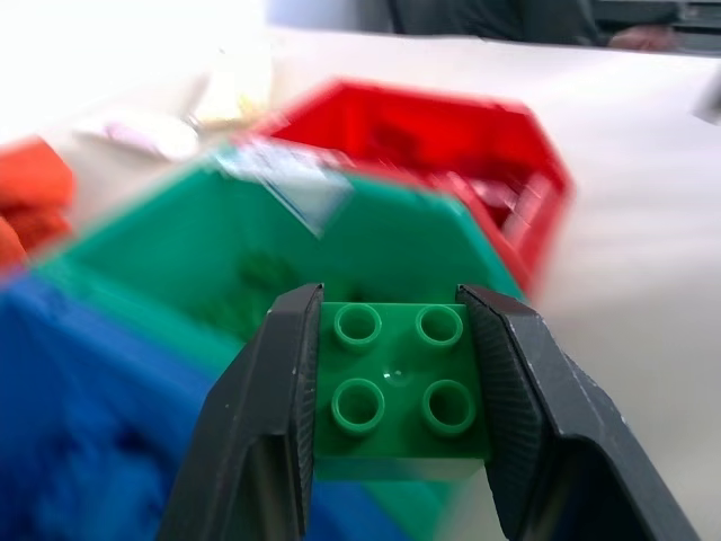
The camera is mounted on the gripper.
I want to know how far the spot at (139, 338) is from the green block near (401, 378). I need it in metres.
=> The distance is about 0.107 metres.
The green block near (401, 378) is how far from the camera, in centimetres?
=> Estimated at 7.9 centimetres.
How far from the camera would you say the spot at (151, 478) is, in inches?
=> Looks like 6.8 inches.
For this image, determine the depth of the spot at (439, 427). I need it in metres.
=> I'd estimate 0.071 metres.
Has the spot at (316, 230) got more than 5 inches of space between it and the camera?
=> yes
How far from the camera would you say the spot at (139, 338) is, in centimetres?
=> The spot at (139, 338) sits about 14.8 centimetres away.
